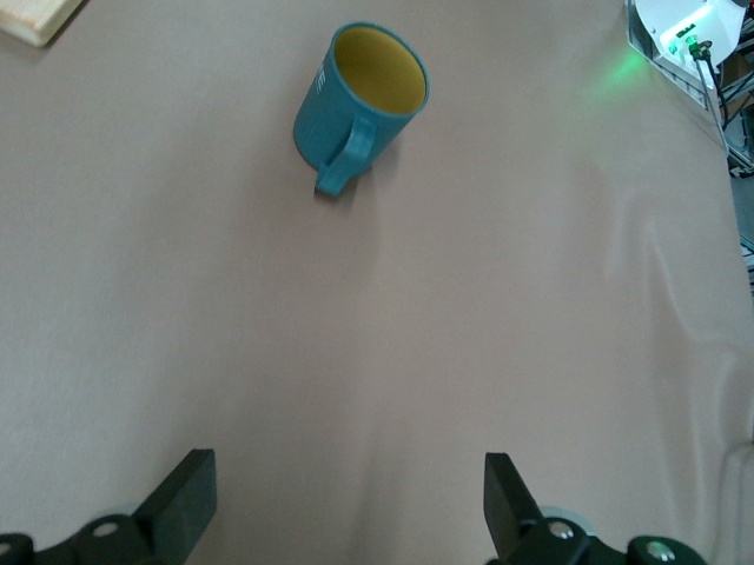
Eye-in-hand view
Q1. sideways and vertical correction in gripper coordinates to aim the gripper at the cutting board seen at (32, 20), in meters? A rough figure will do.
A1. Shift 0.22 m to the left and 0.22 m up.

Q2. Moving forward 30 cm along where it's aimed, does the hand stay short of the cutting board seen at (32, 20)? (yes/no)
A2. no

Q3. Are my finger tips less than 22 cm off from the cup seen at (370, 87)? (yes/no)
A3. no

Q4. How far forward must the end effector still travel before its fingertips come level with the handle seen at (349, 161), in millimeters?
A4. Roughly 173 mm ahead of the tips.

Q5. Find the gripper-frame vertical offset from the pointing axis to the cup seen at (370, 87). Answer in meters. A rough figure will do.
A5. The up/down move of the end effector in its own frame that lines it up with the cup seen at (370, 87) is 0.20 m up.

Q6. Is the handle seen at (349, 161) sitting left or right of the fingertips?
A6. I'm going with left.

